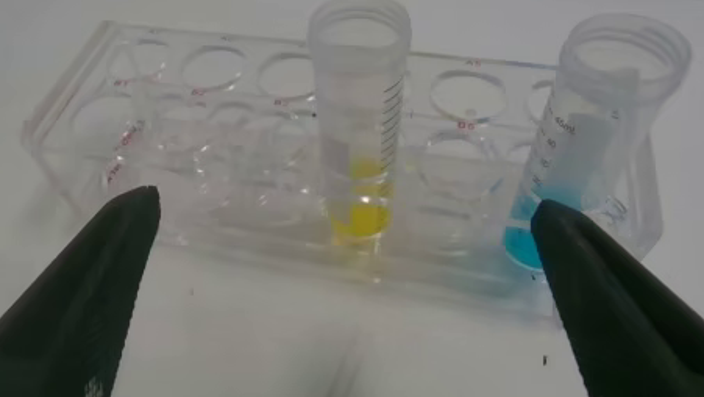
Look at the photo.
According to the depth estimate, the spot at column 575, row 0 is 37.1 cm from the camera.
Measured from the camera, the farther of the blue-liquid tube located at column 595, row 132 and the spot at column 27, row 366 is the blue-liquid tube located at column 595, row 132.
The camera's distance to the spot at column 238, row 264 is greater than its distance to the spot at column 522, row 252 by 3.4 cm.
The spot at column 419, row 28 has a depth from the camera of 35.6 cm.
